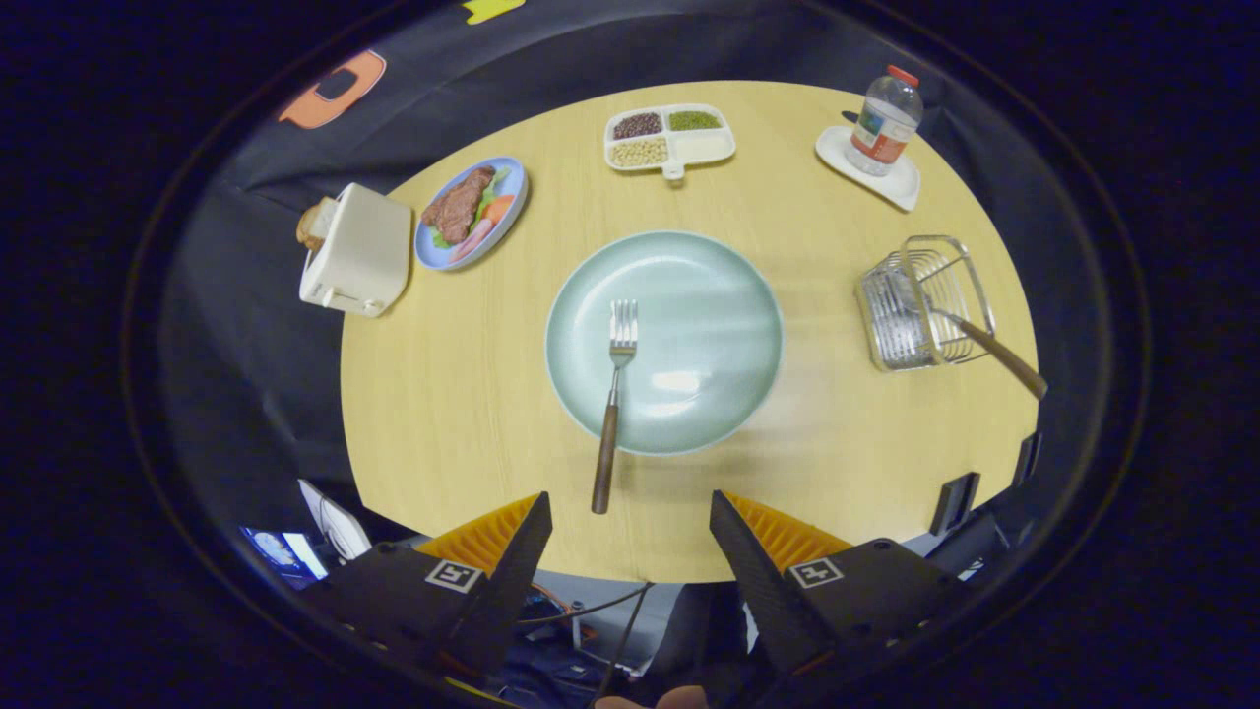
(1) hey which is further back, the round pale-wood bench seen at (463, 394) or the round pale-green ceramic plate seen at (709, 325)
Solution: The round pale-wood bench.
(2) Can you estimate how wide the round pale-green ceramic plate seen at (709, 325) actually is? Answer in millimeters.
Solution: 206mm.
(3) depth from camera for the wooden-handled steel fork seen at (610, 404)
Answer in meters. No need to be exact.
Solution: 0.26m.
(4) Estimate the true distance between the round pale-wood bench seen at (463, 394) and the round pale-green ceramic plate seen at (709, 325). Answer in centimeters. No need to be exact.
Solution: 28cm.
